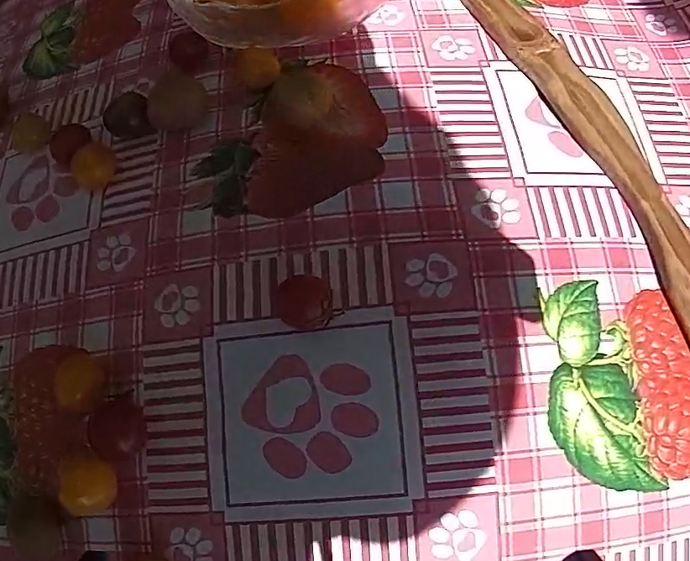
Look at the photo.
1. dist the wooden spatula at pixel <628, 171> to the spot at pixel <317, 516> (inches)? Format: JSON
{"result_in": 7.3}
2. Depth reading at the wooden spatula at pixel <628, 171> (inches)? Format: JSON
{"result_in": 7.6}
3. Range to the spot at pixel <572, 545> (inches)? Format: JSON
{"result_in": 6.0}
4. Of the two, the spot at pixel <442, 70> and the spot at pixel <215, 298>, which is closest to the camera? Format: JSON
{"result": "spot at pixel <215, 298>"}
5. Estimate depth: the spot at pixel <317, 516>. In inches, please. Format: JSON
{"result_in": 6.4}
6. Between the spot at pixel <47, 42> and the spot at pixel <159, 537>, which is nearer the lens? Format: JSON
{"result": "spot at pixel <159, 537>"}
